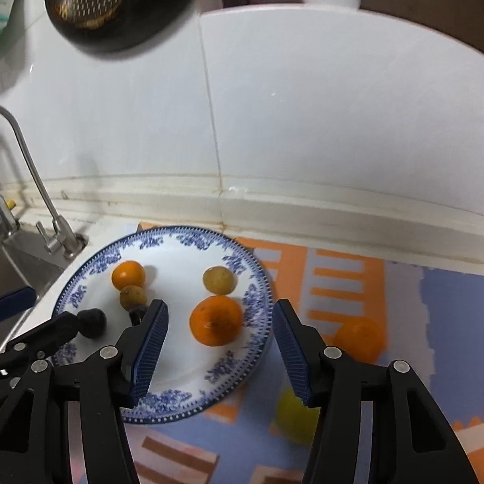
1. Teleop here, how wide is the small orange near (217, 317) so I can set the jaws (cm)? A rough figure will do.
4
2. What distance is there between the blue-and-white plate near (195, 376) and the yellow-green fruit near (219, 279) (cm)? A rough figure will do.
8
